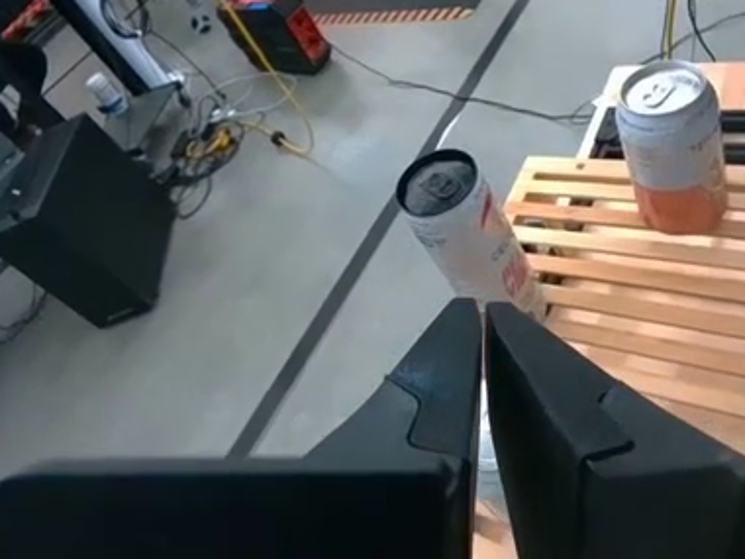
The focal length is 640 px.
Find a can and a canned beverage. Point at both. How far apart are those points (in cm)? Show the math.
Can: pixel (446, 199), depth ≈ 38.2 cm
Canned beverage: pixel (667, 99), depth ≈ 41.3 cm
Offset in the image plane ≈ 16.0 cm
Depth offset = 41.3 - 38.2 = 3.1 cm
Distance = sqrt(offset in the image plane^2 + depth offset^2) = sqrt(16.0^2 + 3.1^2) = 16.3 cm
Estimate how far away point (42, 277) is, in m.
2.18
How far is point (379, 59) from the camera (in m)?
2.96
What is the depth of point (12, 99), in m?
3.10
